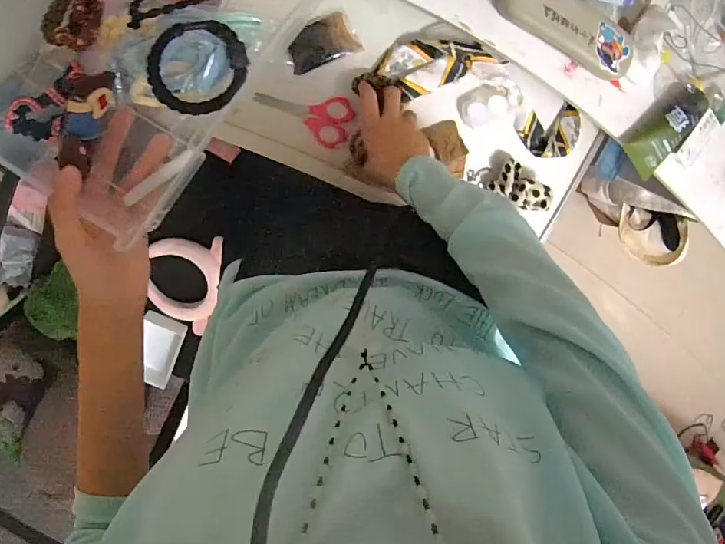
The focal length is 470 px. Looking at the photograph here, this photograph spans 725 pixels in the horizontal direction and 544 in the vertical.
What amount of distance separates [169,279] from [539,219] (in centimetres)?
62.6

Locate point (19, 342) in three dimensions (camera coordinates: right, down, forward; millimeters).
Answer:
(-980, 169, 1085)

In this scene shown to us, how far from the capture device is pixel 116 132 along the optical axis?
28.2cm

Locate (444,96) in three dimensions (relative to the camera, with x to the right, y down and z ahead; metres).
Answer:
(0.102, -0.210, 0.533)

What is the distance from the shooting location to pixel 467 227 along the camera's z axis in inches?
15.17

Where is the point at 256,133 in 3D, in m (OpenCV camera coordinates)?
(-0.118, -0.166, 0.529)

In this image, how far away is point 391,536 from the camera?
0.588ft

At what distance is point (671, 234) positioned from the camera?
3.001 ft

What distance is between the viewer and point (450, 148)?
547 mm

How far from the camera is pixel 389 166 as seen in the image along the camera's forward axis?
48.0 centimetres

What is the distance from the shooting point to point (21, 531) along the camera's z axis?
0.495 m

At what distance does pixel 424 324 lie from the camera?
382mm

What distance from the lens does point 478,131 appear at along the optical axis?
0.551 meters

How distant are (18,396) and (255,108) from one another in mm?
1155
